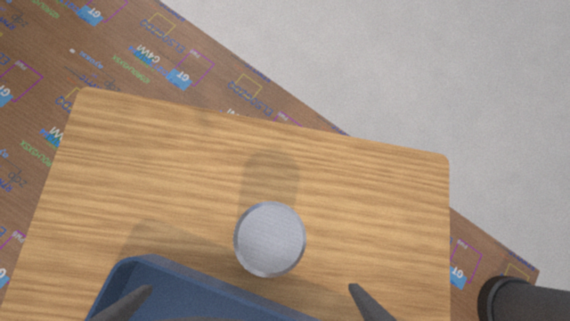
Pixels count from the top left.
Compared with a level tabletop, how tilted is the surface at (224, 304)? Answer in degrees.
~0 deg

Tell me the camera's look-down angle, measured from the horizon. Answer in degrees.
~73 deg

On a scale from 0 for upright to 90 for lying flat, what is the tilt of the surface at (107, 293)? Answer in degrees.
~1 deg

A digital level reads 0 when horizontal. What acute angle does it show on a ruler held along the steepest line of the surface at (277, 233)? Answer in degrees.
~0 deg

